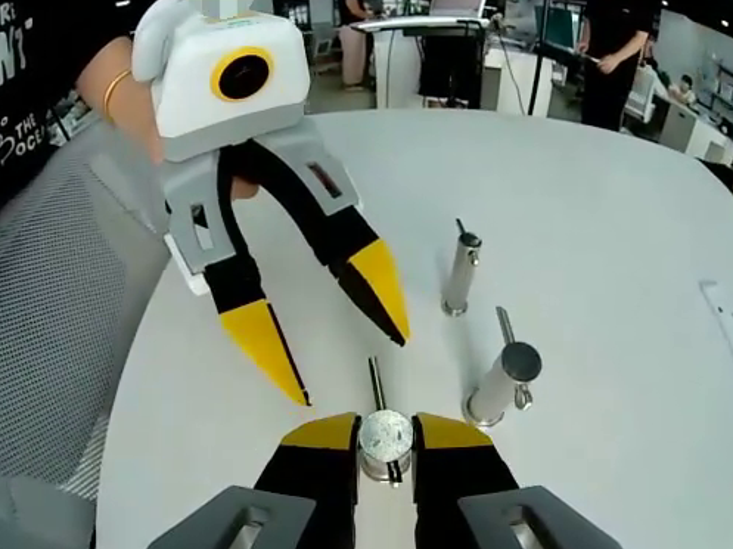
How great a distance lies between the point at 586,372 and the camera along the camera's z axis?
0.166 meters

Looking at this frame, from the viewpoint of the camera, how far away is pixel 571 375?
16.6cm

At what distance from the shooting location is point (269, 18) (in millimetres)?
93

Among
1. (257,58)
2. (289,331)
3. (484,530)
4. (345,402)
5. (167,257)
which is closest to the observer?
(484,530)

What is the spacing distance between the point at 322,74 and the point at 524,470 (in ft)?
16.204

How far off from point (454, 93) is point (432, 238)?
4.924 ft

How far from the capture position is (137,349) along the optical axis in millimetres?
197

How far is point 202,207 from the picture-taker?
5.00 inches

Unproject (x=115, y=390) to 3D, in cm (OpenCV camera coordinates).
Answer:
(-25.0, 11.4, 22.0)

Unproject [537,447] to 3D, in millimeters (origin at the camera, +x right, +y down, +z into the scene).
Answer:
(98, 99, 140)

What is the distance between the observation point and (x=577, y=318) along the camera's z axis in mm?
195

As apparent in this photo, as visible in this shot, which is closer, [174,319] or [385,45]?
[174,319]

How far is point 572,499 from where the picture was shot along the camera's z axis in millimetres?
112

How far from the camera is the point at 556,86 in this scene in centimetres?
152.0

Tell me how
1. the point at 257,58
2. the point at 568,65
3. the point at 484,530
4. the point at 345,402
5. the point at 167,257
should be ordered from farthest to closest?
1. the point at 568,65
2. the point at 167,257
3. the point at 345,402
4. the point at 257,58
5. the point at 484,530

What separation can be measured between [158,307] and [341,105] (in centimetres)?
304.1

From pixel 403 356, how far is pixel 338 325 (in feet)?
0.159

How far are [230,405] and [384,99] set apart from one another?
6.316 feet

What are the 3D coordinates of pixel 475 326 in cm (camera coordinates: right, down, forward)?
(7.3, 3.5, 19.9)

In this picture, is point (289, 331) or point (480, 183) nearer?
point (289, 331)

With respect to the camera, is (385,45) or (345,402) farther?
(385,45)

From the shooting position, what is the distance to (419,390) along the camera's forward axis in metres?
0.173

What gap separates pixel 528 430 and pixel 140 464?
0.807 ft
